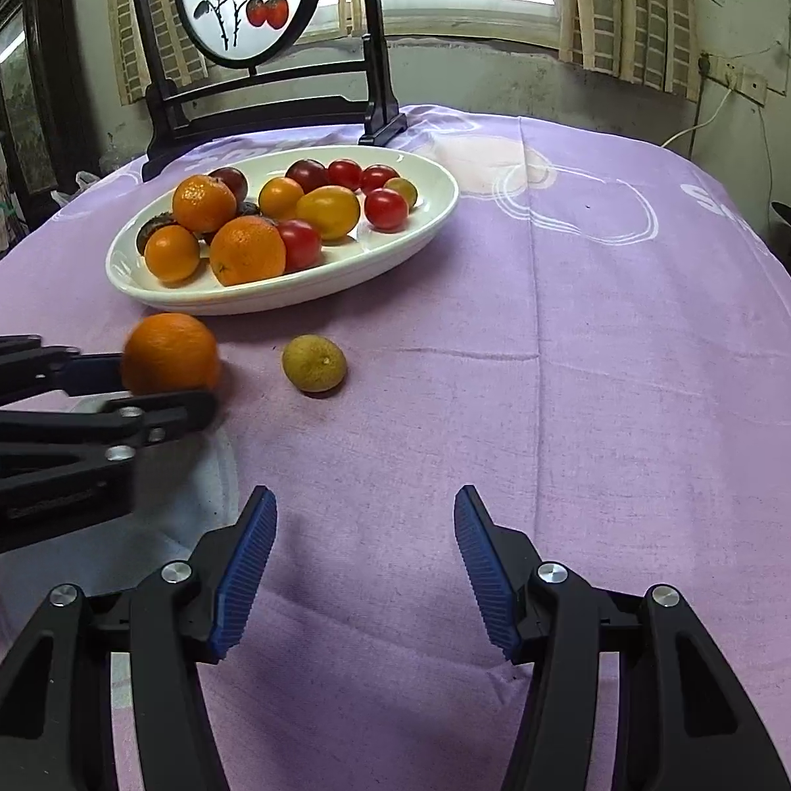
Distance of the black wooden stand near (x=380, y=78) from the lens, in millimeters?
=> 359 millimeters
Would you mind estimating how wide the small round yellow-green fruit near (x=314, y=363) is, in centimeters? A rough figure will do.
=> 3 centimeters
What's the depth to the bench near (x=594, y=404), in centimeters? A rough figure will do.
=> 16 centimeters
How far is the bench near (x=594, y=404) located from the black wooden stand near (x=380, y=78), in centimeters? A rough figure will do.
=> 42 centimeters
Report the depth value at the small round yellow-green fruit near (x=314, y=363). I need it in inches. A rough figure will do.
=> 7 inches
